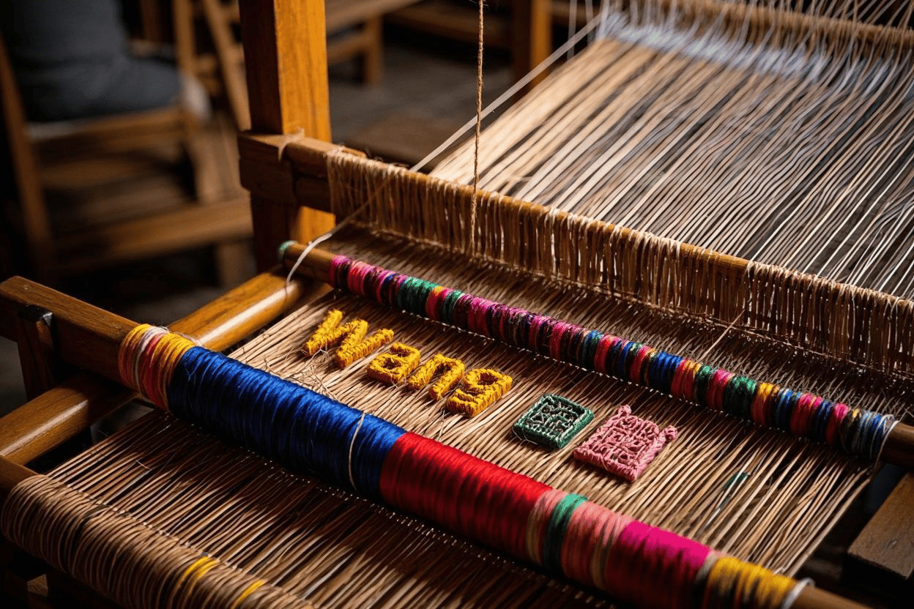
Question: Say which is more distant from the camera: the wooden plank at (157, 235) or the yarn wrapped rod at (618, 356).
Answer: Looking at the wooden plank at (157, 235) and the yarn wrapped rod at (618, 356), the one further back is the wooden plank.

Question: Farther one, the spot at (781, 140) or the blue yarn at (282, 420)?
Answer: Of the pair the spot at (781, 140) and the blue yarn at (282, 420), the one farther out is the spot at (781, 140).

Question: From this vantage point, how far off is the pink yarn at (625, 443)?
Answer: The camera depth at the pink yarn at (625, 443) is 4.3 ft.

Question: Range to the spot at (738, 62)?
Answer: In camera coordinates, the spot at (738, 62) has a depth of 6.4 ft.

